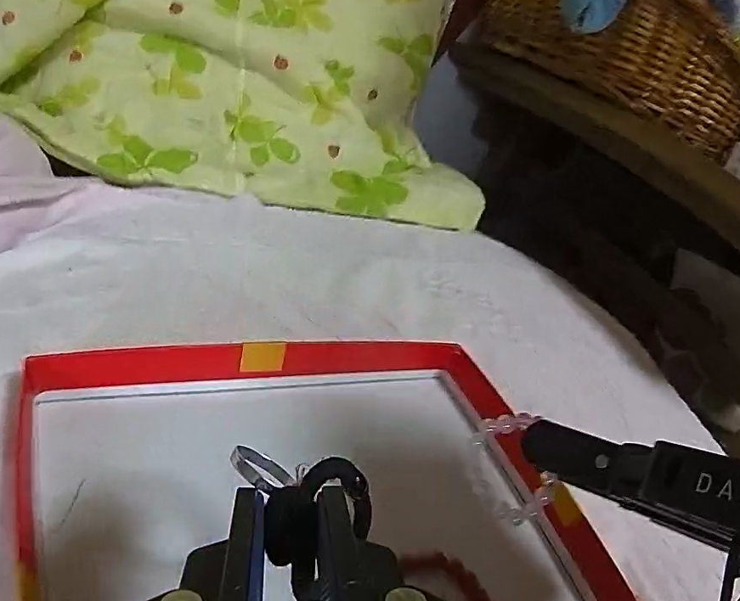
Along the viewing direction, how far away is the spot at <176, 467> (millimeters)? The depth is 218mm.
What distance separates the spot at <618, 126> from the camera (millimeters)? Depth: 629mm.
Does the spot at <274, 353> appear closer to the camera than the spot at <179, 266> in this picture? Yep.
Of the two, the spot at <300, 282> and the spot at <196, 326>, which one is farther back? the spot at <300, 282>
Could you estimate how far the spot at <676, 140> is from the camera (millimeters)? About 555mm from the camera.
What is the direct line distance between the spot at <618, 126> and the spot at <274, 353> (millimeters)? I get 593mm.
Can you measure the spot at <176, 467> to the spot at <300, 282> (millimeters)? Just about 221mm.
